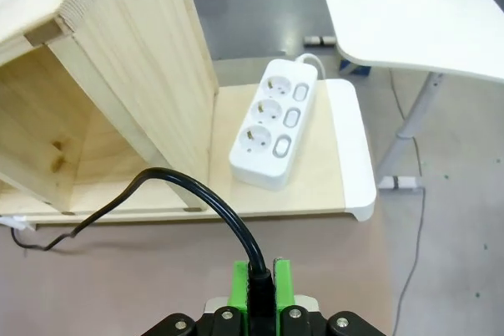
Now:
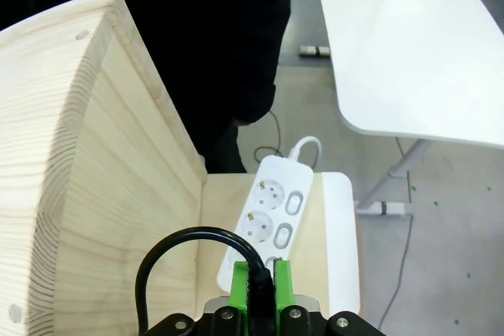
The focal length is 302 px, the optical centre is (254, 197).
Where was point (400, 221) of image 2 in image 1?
[412, 194]
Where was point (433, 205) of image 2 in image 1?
[444, 178]
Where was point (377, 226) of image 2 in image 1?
[390, 200]
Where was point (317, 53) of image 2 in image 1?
[321, 42]
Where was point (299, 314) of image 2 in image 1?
on the gripper
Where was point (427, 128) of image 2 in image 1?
[423, 61]
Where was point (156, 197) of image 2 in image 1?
[173, 49]
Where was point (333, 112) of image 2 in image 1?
hidden
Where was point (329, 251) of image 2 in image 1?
[338, 142]
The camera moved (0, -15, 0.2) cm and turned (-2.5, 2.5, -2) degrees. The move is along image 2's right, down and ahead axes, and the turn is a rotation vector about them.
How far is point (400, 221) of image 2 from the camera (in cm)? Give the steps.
Match in image 1: (412, 194)
Lens distortion: too large to triangulate
Depth ≈ 129.0 cm
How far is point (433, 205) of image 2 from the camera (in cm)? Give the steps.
Match in image 1: (444, 178)
Lens distortion: too large to triangulate
Depth ≈ 130.0 cm
